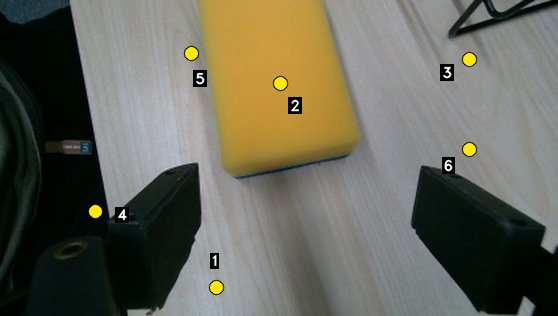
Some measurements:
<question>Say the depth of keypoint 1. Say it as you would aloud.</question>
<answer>Sixteen centimetres</answer>
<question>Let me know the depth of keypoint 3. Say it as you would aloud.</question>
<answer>Eighteen centimetres</answer>
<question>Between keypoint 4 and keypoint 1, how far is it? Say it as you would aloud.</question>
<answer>Eighteen centimetres</answer>
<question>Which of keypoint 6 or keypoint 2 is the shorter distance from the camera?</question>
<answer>Keypoint 2</answer>
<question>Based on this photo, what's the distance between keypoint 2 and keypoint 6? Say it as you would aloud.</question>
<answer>Twelve centimetres</answer>
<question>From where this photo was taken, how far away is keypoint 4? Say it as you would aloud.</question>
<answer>Twenty-seven centimetres</answer>
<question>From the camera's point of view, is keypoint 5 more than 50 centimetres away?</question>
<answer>No</answer>
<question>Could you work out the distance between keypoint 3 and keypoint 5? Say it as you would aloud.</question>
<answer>Eighteen centimetres</answer>
